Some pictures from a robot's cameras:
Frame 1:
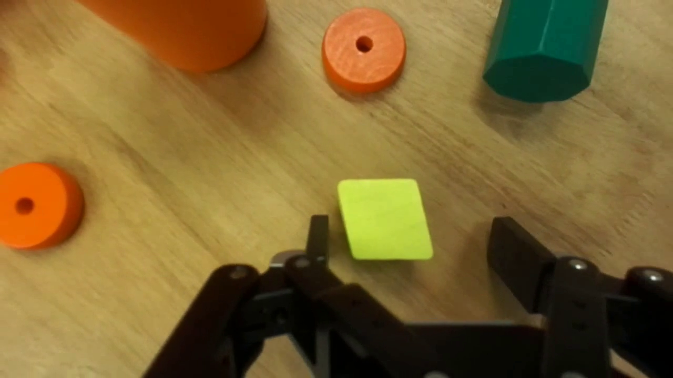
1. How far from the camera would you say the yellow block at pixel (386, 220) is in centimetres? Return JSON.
{"value_cm": 13.3}
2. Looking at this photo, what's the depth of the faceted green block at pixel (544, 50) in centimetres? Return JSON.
{"value_cm": 13.9}
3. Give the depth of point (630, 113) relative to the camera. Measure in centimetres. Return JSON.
{"value_cm": 17.4}
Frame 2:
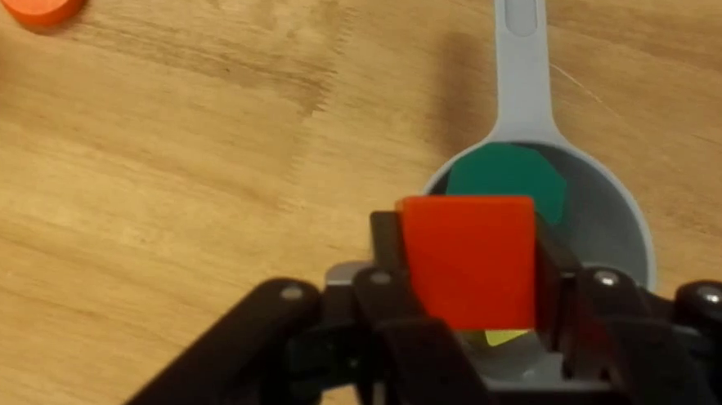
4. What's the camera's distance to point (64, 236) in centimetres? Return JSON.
{"value_cm": 25.3}
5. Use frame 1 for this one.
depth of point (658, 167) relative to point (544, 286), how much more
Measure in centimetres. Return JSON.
{"value_cm": 4.7}
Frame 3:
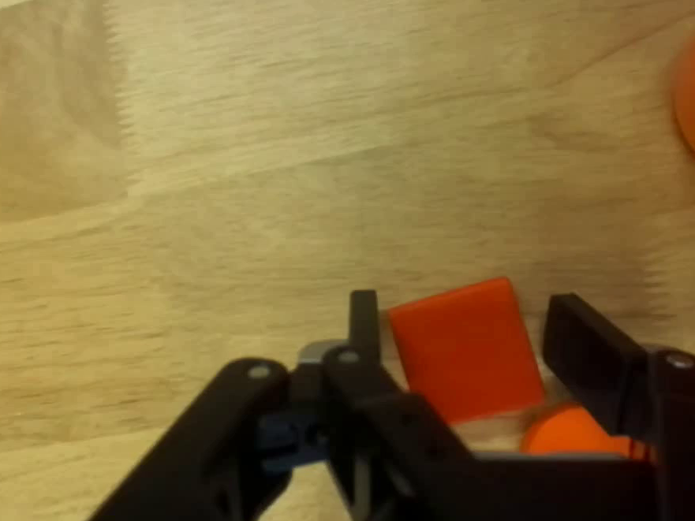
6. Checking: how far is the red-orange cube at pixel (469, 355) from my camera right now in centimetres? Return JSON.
{"value_cm": 14.4}
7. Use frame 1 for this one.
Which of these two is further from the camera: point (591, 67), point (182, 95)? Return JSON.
{"value": "point (182, 95)"}
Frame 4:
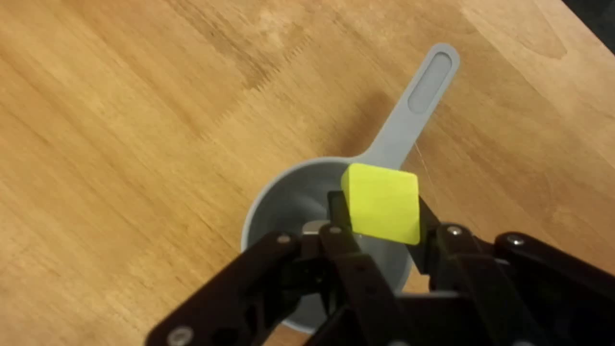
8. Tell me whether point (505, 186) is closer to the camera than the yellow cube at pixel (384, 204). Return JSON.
{"value": false}
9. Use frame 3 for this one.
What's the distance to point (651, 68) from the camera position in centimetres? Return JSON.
{"value_cm": 16.7}
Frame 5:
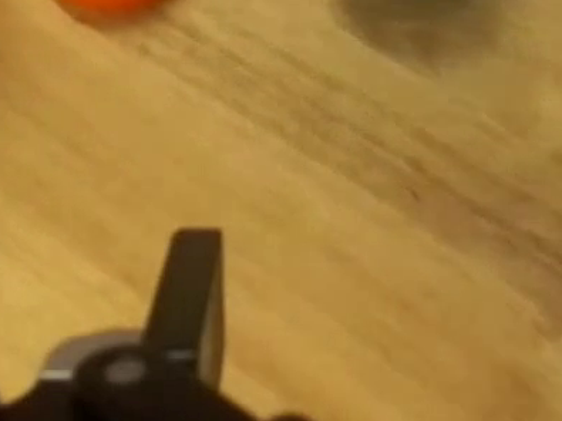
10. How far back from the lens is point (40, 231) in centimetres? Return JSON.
{"value_cm": 23.4}
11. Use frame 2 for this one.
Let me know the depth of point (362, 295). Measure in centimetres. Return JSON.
{"value_cm": 12.0}
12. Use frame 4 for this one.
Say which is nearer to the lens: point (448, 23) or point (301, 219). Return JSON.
{"value": "point (301, 219)"}
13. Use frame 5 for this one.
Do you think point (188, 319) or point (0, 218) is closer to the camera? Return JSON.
{"value": "point (188, 319)"}
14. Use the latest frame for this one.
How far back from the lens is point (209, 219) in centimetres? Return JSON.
{"value_cm": 23.3}
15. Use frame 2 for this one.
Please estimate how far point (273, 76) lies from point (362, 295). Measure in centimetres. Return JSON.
{"value_cm": 17.3}
